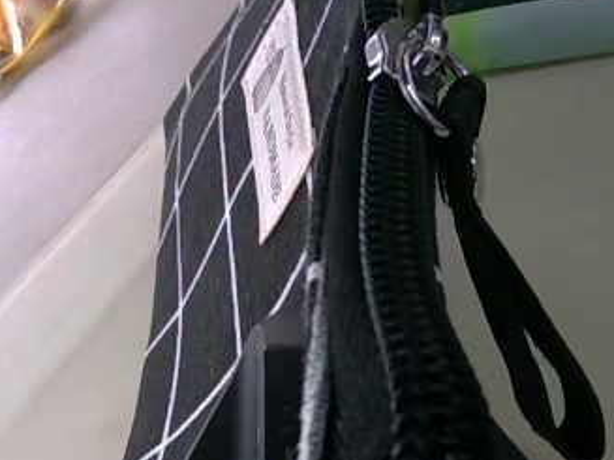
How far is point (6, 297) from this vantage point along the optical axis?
0.235 m

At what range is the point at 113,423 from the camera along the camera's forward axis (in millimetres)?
171

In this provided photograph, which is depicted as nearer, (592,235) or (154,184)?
(592,235)

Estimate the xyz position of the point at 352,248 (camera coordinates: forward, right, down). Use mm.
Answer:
(70, 4, 2)

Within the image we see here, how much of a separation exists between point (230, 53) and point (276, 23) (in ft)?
0.110

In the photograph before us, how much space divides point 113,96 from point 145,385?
0.215 metres

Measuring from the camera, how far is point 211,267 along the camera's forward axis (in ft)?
0.510

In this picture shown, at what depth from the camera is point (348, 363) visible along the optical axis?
0.066 m

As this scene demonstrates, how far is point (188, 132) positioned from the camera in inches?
8.44

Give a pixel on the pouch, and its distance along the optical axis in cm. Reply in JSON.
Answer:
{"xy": [231, 218], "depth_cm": 15.1}

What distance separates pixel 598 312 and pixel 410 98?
0.309ft

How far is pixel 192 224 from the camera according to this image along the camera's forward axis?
0.183 m

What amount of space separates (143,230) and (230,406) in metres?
0.177

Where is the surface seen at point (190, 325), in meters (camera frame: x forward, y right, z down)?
(0.157, -0.025, 0.020)

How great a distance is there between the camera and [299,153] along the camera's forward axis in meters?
0.122

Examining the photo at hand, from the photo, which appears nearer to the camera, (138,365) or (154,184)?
(138,365)

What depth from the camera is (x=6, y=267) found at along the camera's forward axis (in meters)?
0.252

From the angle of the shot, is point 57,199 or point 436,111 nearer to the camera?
point 436,111
